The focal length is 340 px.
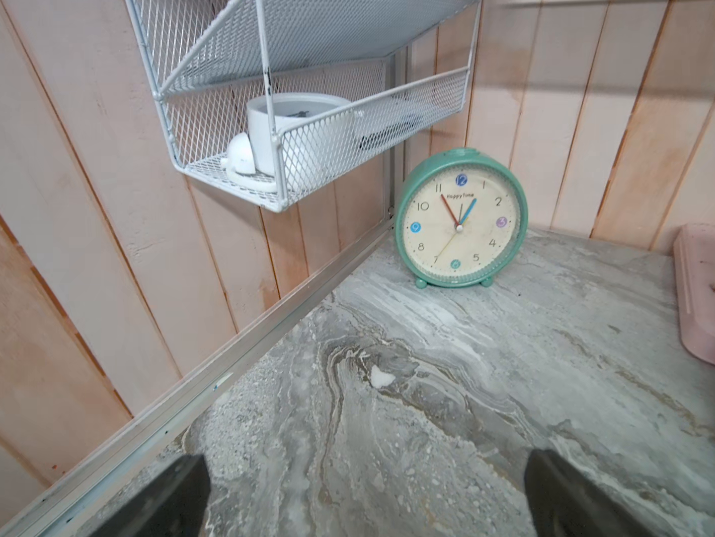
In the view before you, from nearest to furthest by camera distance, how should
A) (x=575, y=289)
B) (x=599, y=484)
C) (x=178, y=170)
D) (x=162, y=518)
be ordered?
(x=162, y=518), (x=599, y=484), (x=178, y=170), (x=575, y=289)

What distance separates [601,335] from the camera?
28.5 centimetres

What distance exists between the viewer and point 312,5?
9.09 inches

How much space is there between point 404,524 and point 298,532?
0.06 m

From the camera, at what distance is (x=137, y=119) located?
254 millimetres

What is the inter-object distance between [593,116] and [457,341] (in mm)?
314

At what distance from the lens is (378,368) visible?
274 mm

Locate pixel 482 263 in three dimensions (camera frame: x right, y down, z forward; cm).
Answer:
(12.8, -0.4, 34.1)

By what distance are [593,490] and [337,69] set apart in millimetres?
421

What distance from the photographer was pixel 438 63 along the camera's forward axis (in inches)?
18.41

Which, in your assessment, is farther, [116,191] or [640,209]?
[640,209]

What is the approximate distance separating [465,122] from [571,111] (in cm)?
13.1

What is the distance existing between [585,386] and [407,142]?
0.41 m

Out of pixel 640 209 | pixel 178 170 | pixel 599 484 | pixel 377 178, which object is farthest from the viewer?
pixel 377 178

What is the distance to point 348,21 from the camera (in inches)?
11.15

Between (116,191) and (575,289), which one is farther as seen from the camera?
(575,289)

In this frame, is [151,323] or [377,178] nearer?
[151,323]

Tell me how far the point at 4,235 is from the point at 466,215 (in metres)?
0.34

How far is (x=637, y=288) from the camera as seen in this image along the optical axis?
0.33 meters

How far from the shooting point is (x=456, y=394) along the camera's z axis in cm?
24.9

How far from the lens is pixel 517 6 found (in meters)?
0.39

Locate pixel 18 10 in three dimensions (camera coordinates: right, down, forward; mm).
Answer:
(-189, -135, 196)

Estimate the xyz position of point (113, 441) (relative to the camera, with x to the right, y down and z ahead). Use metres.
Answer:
(-0.201, 0.134, 0.283)
